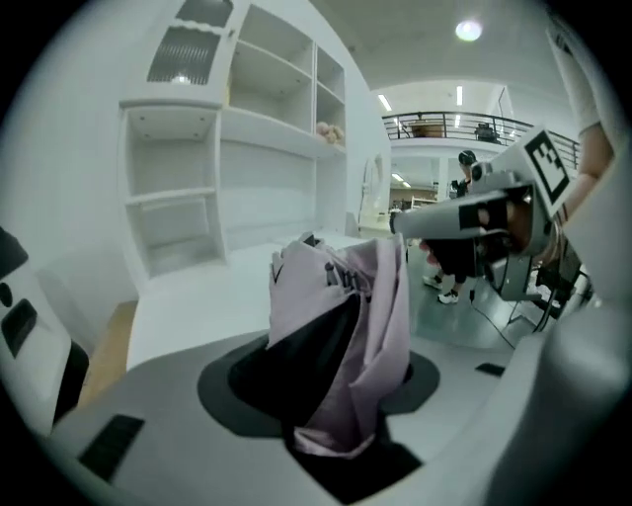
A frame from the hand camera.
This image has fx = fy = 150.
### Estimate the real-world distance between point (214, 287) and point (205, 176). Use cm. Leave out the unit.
41.4

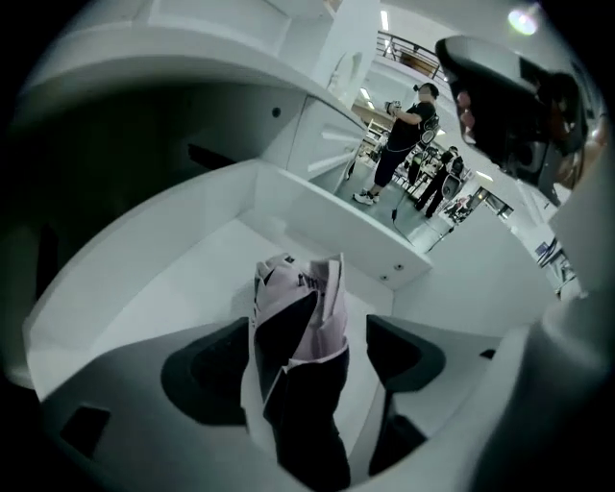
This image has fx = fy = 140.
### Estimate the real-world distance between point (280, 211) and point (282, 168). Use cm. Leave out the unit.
6.7

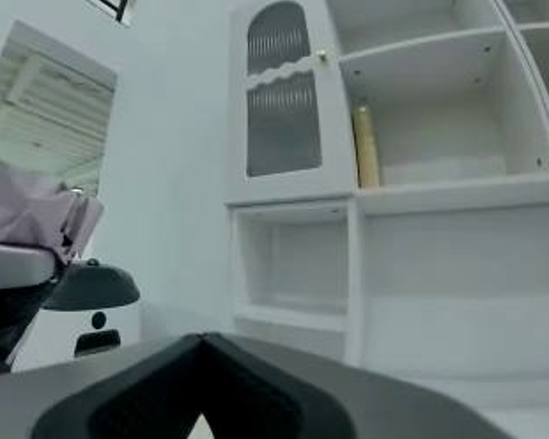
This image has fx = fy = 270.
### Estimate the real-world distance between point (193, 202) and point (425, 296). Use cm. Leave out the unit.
84.2

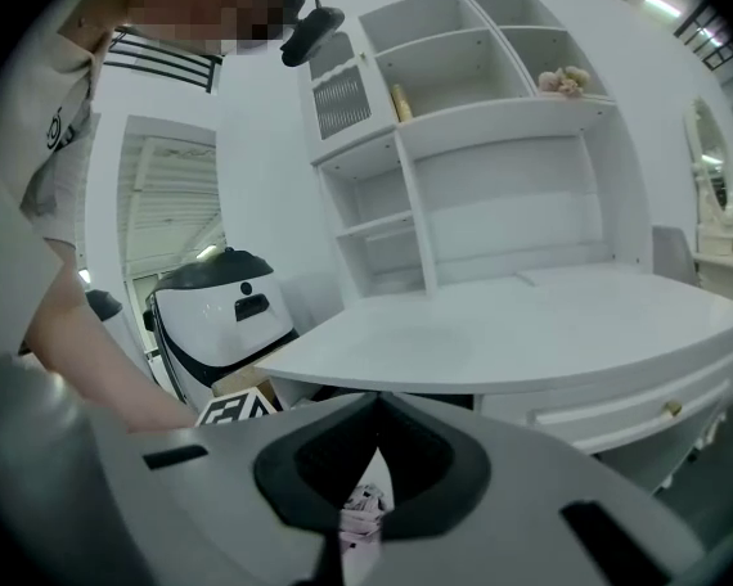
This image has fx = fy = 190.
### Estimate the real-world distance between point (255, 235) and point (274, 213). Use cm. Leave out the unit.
24.5

